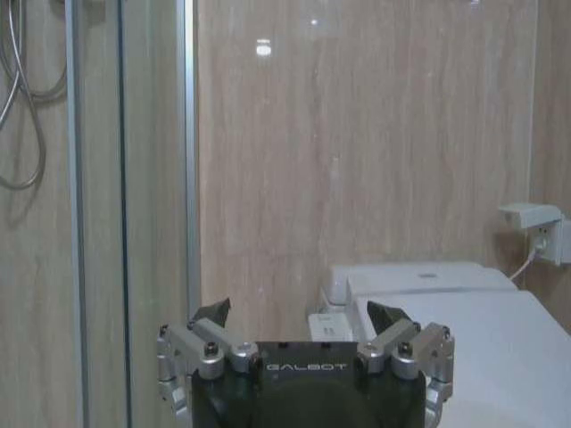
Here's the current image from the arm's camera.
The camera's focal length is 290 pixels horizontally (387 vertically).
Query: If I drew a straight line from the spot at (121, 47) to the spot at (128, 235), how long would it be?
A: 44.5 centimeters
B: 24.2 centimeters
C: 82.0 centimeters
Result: B
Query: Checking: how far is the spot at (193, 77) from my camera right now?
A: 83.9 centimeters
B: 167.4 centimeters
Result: A
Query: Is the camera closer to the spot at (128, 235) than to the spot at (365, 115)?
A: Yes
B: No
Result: A
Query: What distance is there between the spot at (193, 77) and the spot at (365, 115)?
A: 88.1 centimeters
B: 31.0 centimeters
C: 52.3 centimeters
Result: C
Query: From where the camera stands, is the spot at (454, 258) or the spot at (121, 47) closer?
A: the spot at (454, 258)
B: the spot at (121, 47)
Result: B
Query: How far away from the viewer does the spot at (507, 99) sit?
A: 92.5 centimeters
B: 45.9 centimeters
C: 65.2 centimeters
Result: A
